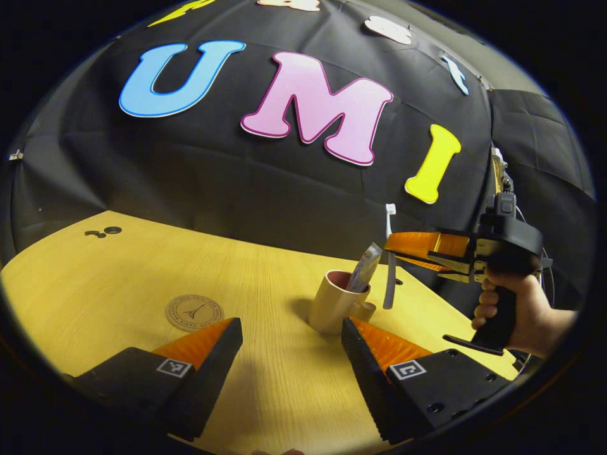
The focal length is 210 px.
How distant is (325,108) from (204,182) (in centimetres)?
37.3

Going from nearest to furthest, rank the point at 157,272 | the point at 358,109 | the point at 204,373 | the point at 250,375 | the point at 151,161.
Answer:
the point at 204,373, the point at 250,375, the point at 157,272, the point at 151,161, the point at 358,109

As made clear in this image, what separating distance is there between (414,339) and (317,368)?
213mm

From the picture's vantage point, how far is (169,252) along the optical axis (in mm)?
372

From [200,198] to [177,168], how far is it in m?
0.113

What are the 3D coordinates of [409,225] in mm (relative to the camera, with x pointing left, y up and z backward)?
(-370, 10, -638)

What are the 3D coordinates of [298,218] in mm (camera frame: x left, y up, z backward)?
(15, 27, -554)

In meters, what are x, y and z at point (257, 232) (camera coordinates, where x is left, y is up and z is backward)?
(0.130, -0.017, -0.557)

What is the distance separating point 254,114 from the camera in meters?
0.397

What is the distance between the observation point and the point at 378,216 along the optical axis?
595 mm

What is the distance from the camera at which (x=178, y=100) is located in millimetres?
322

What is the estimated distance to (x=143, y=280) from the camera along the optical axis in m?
0.252

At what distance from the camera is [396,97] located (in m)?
0.445

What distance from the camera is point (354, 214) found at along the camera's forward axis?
57.5 cm

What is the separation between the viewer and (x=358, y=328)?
4.93 inches

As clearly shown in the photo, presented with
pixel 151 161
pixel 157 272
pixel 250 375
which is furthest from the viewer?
pixel 151 161

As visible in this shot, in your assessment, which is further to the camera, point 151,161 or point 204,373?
point 151,161

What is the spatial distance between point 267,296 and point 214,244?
23.7 centimetres

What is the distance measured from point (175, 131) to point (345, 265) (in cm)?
63.0

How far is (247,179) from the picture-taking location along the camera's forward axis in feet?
1.565

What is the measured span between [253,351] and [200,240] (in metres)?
0.371

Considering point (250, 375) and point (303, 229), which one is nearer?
point (250, 375)

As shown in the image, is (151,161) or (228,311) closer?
(228,311)
